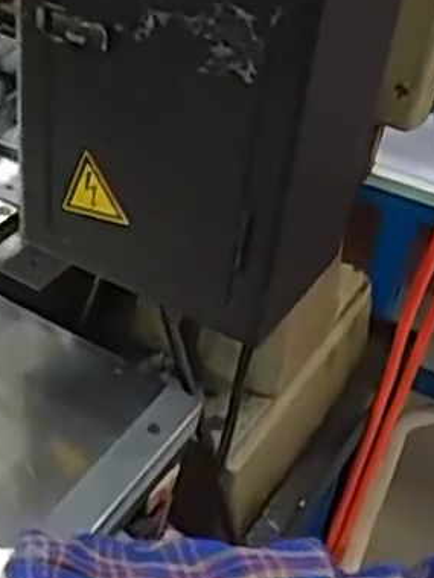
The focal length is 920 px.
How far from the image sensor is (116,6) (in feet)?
1.505

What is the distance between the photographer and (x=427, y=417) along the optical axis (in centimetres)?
97.6

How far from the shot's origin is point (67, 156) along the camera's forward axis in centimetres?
52.0

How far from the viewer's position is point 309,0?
48.2 centimetres

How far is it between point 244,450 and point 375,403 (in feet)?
0.900

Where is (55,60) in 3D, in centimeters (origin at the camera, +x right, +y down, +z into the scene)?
(-8.6, -12.1, 48.2)

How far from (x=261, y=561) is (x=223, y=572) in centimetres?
1.7

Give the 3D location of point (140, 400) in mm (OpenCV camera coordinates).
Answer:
(-50, 72, 596)

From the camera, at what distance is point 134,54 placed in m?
0.466

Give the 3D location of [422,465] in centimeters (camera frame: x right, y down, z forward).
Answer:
(34.7, 30.1, 161.0)

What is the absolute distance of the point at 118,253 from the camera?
54.1 centimetres

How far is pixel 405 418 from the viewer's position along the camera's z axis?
0.968 metres

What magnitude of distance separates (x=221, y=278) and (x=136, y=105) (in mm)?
106

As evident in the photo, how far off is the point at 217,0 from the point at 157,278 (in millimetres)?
175

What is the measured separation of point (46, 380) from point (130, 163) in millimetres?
168

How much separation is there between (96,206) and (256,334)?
0.388ft

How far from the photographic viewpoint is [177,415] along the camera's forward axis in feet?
1.859

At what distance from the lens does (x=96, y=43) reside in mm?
463
